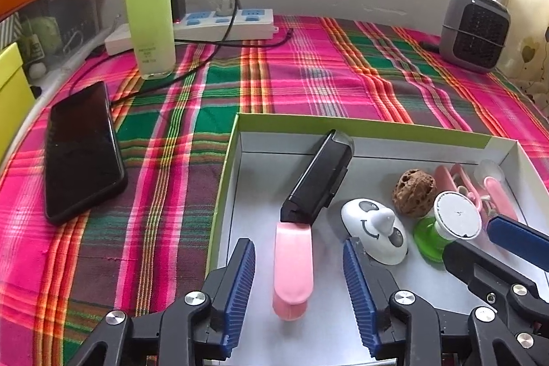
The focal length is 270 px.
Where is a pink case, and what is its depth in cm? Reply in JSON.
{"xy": [293, 269], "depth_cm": 12.0}
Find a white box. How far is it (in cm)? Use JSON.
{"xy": [388, 133], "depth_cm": 18.5}
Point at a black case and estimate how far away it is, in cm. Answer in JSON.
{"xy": [319, 178], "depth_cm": 15.1}
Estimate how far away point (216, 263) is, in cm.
11.6
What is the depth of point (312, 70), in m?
0.274
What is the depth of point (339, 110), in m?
0.240
